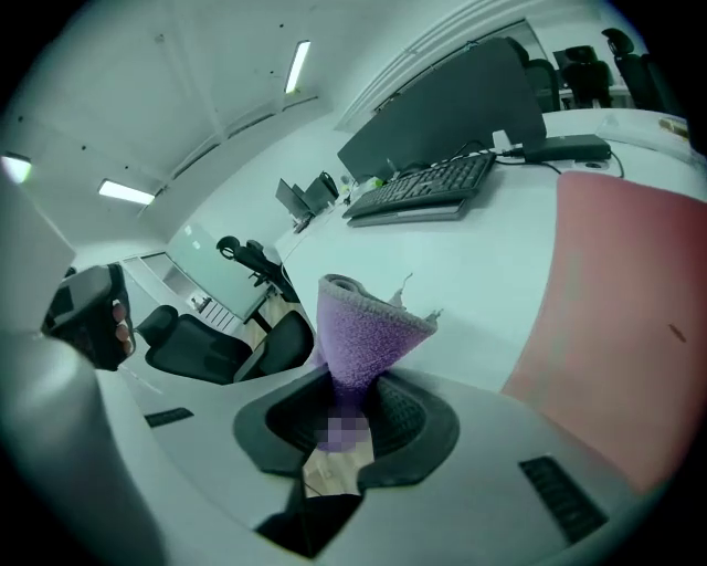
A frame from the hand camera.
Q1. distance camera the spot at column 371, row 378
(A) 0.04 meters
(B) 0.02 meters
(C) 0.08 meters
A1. (C)

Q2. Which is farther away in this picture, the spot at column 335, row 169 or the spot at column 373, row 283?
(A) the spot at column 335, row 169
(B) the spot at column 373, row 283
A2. (A)

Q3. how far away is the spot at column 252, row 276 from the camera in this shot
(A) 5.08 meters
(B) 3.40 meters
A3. (B)

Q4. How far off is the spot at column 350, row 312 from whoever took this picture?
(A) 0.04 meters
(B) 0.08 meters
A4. (B)

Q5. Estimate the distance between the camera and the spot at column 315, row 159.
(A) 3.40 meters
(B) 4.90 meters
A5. (A)

